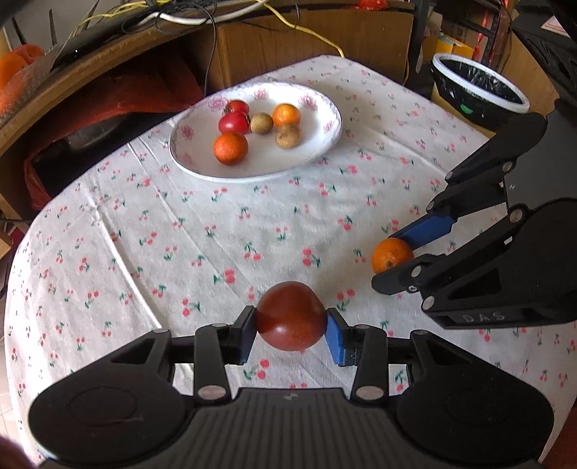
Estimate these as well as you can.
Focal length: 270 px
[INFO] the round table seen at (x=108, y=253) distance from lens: 0.216 m
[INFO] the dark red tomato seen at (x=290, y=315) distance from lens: 0.136 m
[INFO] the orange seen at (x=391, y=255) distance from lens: 0.170 m
